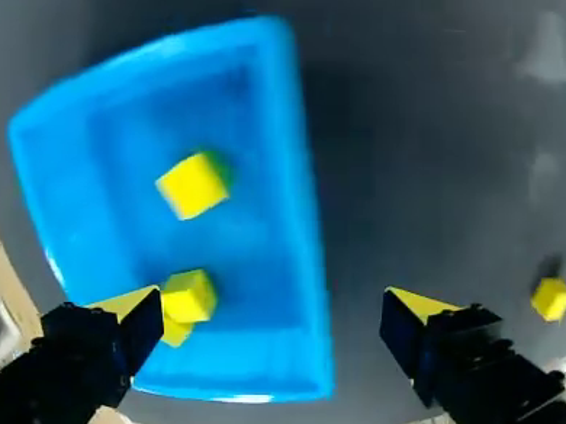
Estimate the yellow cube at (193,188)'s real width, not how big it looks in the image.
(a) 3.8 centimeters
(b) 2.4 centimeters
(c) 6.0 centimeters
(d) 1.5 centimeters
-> a
